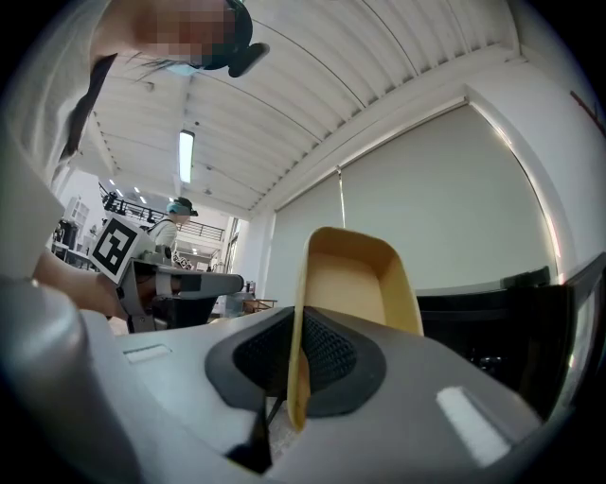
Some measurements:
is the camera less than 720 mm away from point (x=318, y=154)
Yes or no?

No.

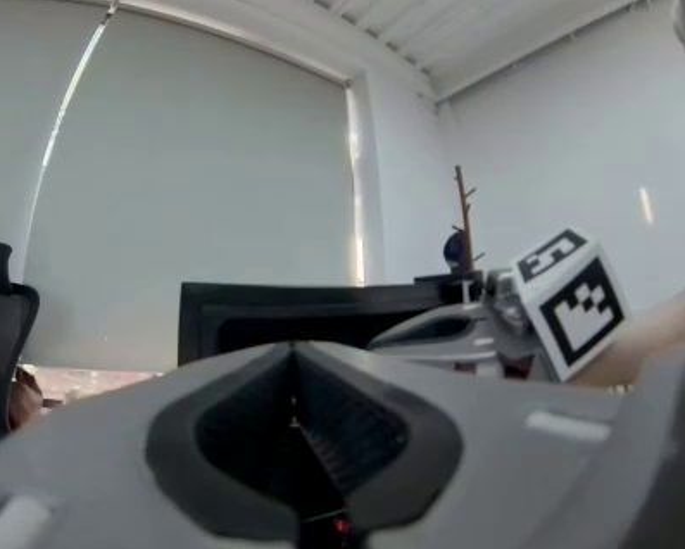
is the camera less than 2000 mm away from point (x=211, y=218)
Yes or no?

Yes.

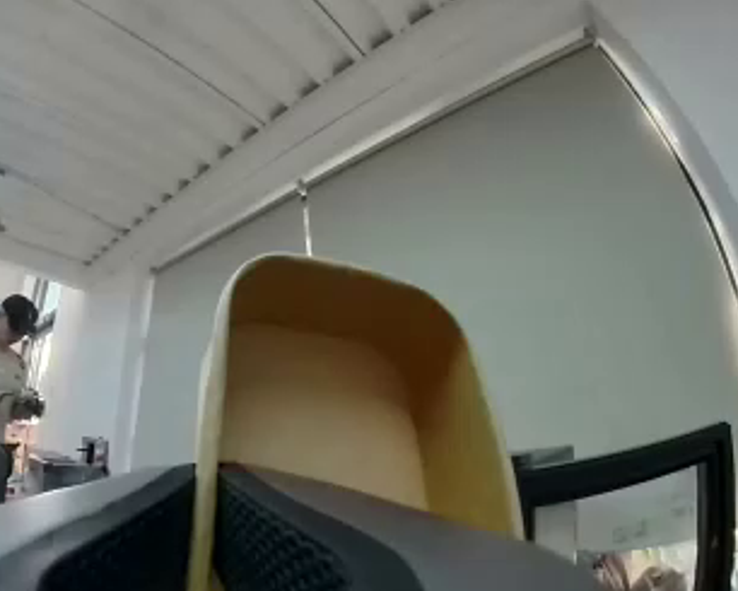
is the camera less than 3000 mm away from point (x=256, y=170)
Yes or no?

Yes.

